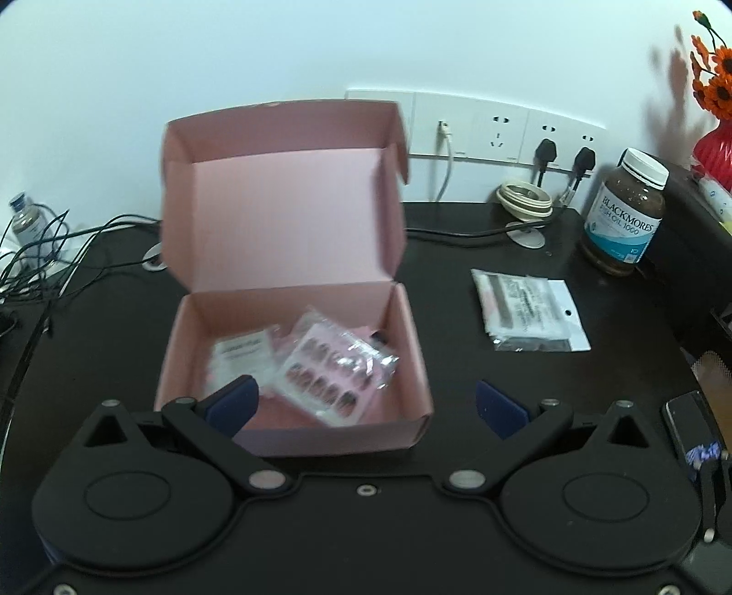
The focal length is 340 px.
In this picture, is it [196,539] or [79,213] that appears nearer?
[196,539]

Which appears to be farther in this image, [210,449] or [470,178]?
[470,178]

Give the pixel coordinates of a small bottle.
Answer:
[28, 220]

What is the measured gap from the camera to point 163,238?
0.657 feet

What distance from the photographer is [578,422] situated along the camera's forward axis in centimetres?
7.8

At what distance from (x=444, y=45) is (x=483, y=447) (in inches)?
17.38

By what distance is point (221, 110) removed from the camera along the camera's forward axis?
0.202 metres

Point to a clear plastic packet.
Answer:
(526,309)

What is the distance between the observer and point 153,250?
38.1 cm

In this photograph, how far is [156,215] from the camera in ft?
1.439

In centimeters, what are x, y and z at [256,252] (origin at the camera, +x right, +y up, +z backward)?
(-8.6, 3.7, -25.8)

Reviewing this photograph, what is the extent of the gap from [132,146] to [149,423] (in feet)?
1.512

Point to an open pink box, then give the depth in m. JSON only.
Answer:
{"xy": [293, 440], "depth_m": 0.200}

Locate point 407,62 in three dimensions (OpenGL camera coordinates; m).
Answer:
(0.051, 0.291, -0.348)

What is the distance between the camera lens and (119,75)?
0.931 ft

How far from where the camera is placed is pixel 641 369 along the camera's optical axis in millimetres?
279

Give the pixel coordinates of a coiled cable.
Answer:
(524, 202)

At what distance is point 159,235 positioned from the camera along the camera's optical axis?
0.406 m

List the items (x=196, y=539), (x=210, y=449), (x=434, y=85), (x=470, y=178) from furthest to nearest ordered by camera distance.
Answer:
(x=470, y=178), (x=434, y=85), (x=210, y=449), (x=196, y=539)

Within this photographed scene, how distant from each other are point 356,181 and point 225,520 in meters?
0.253

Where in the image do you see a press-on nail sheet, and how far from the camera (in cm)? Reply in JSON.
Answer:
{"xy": [334, 366], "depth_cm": 24.2}

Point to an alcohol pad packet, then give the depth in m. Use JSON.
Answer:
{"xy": [240, 355], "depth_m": 0.243}

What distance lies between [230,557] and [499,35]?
51.4 centimetres
